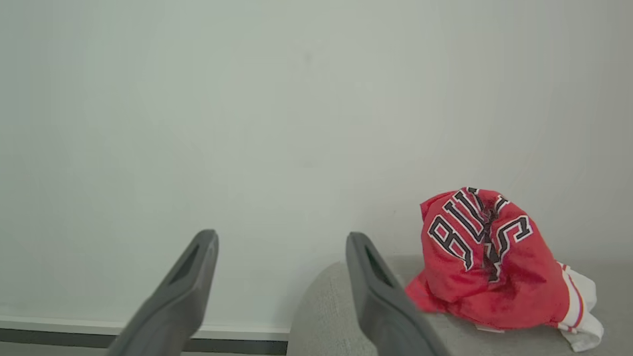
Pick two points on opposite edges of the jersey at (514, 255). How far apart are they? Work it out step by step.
Physical size ~ 12.1 cm
Opposite edges: (497, 332), (525, 212)
Size in pixels = sqrt((525 - 497)**2 + (332 - 212)**2) = 123 px
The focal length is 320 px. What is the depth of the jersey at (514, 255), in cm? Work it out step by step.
Distance = focal length * physical size / size in pixels = 320 * 12.1 / 123 = 31.5 cm
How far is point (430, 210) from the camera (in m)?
0.373
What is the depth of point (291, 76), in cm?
49.1
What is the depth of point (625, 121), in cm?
52.7
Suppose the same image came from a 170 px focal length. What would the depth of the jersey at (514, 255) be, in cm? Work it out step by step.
Distance = focal length * physical size / size in pixels = 170 * 12.1 / 123 = 16.7 cm
